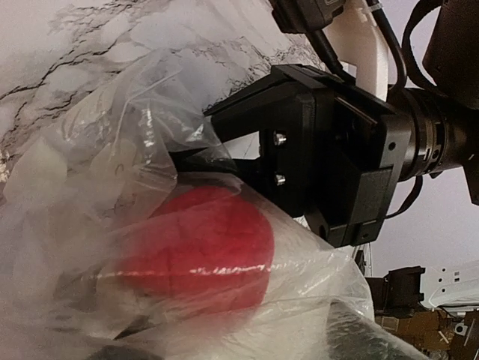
Measured at the fingertips, my distance to the red toy food at (203, 253) is 3.9 cm.
